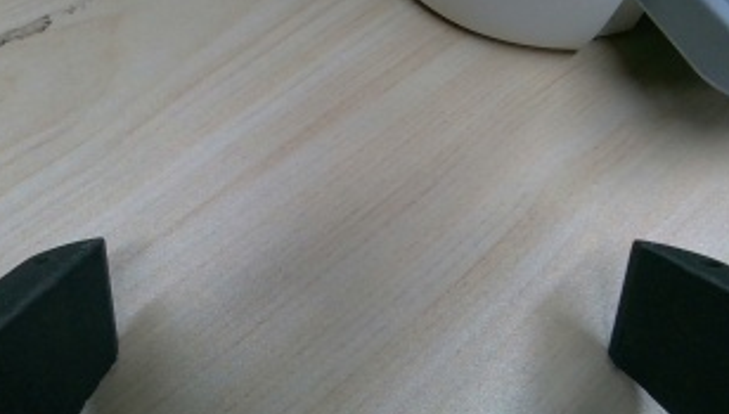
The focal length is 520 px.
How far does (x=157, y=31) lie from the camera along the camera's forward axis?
0.431 ft

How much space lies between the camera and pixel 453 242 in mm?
110

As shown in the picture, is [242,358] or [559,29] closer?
[242,358]

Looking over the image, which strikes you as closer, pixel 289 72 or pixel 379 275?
pixel 379 275

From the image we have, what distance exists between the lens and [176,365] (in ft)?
0.305

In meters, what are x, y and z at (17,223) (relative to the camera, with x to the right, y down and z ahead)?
(-0.074, 0.003, 0.103)

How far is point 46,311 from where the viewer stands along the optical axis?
6.3 cm

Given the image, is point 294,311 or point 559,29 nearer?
point 294,311

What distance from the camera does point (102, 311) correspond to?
0.077 metres

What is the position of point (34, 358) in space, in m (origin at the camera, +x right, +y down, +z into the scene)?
(-0.041, 0.019, 0.060)

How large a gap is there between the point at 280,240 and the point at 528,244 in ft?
0.171

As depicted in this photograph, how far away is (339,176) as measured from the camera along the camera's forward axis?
115 mm

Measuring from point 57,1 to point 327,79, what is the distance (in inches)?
3.10

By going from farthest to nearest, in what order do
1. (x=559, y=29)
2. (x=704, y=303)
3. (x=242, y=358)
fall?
(x=559, y=29)
(x=242, y=358)
(x=704, y=303)

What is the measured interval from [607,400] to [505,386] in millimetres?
19

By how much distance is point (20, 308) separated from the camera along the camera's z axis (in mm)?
58

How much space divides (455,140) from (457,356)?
0.050m

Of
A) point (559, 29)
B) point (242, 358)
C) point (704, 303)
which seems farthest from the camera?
point (559, 29)

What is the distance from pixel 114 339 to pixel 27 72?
8.0cm

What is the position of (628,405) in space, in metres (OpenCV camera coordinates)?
(0.048, 0.036, 0.097)

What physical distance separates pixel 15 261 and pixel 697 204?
146mm

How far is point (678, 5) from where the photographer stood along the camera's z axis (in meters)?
0.109

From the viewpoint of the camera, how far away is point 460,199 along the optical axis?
11.5cm
